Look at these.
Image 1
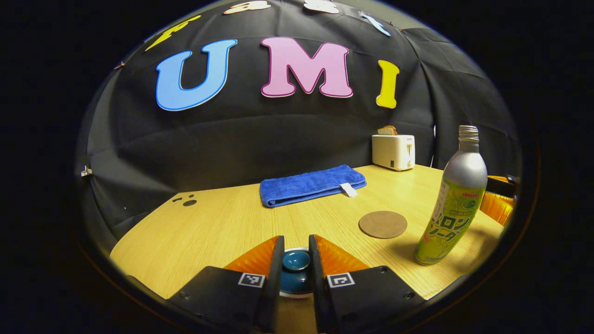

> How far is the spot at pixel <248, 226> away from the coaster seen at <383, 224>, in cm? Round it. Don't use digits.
twenty-seven centimetres
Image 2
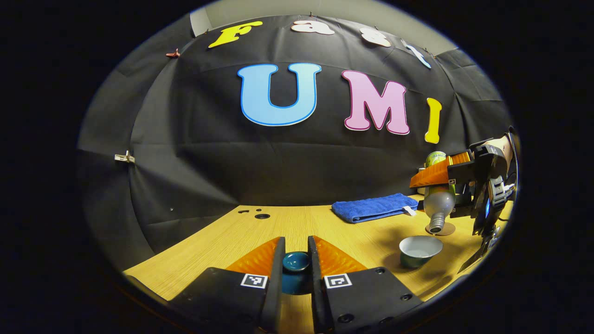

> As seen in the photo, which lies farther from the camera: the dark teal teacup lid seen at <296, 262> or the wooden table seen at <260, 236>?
the wooden table
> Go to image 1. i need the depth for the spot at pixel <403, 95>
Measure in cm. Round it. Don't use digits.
fifty-three centimetres
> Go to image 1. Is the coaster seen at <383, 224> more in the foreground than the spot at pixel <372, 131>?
yep
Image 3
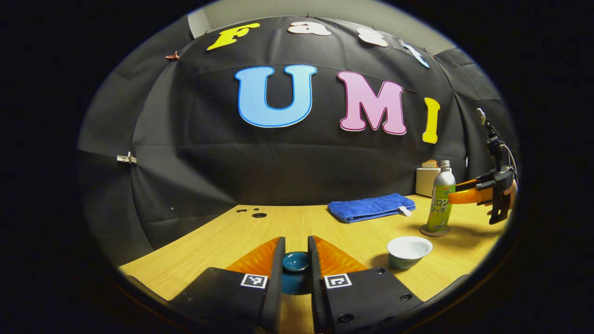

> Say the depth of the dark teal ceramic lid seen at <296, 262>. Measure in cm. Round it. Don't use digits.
ten centimetres
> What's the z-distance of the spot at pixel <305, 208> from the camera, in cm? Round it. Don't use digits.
sixty-one centimetres
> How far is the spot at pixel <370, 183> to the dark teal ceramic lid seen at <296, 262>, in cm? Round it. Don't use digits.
sixty-three centimetres
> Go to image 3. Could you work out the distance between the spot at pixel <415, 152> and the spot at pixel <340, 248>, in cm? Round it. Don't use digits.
seventy centimetres
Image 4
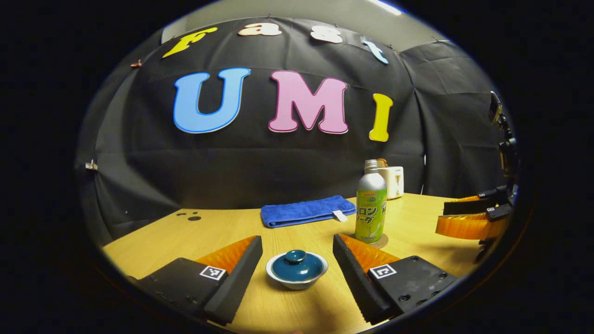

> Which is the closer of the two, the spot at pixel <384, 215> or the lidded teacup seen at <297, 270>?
the lidded teacup seen at <297, 270>
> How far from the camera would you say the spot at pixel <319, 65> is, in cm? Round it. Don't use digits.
fifty-five centimetres
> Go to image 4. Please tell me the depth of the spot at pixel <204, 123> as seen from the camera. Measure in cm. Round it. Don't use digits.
forty-six centimetres
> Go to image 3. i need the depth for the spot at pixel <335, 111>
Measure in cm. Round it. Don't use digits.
fifty-four centimetres
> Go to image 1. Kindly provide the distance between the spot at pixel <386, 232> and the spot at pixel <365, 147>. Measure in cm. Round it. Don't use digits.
fifty-five centimetres
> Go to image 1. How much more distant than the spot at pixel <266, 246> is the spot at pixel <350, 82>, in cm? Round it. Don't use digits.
thirty-seven centimetres
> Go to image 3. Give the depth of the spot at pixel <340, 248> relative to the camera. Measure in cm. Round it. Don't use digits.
twenty-six centimetres
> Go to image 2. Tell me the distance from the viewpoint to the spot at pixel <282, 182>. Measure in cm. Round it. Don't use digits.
fifty-nine centimetres
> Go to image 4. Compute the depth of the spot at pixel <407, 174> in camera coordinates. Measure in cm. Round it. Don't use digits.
seventy-two centimetres
